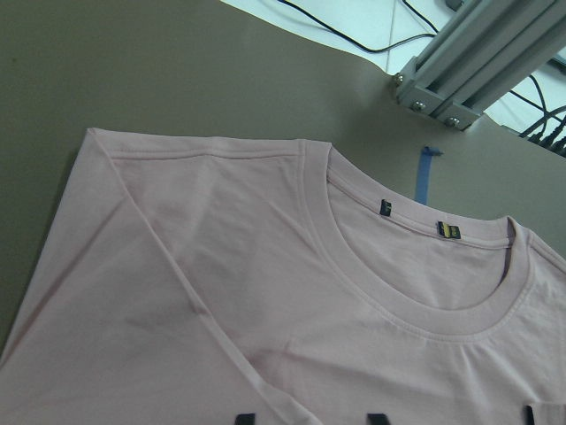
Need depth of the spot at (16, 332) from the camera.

189 mm

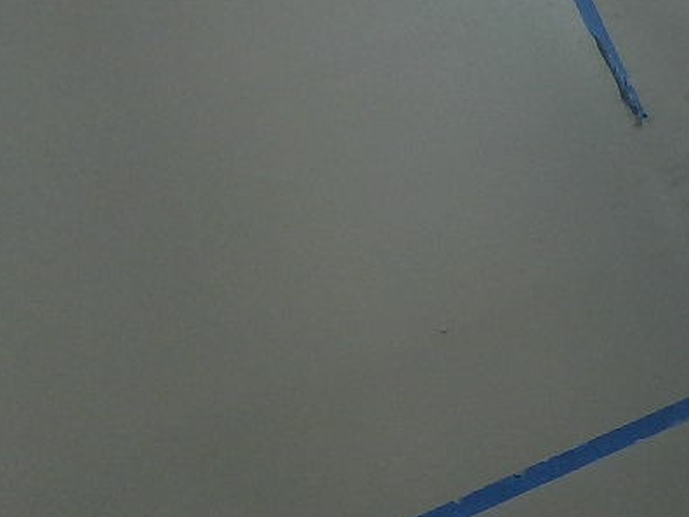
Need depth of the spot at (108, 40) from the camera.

421 mm

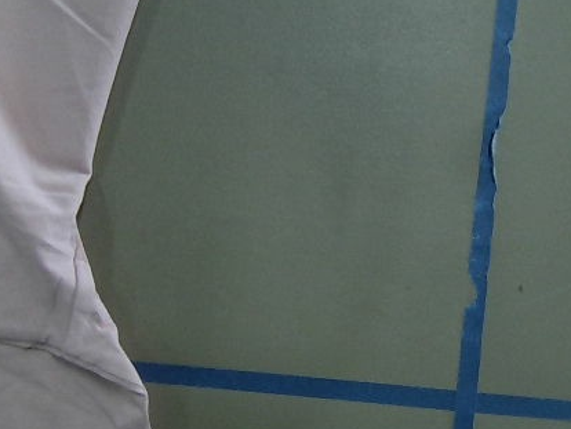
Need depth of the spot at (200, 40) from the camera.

313 mm

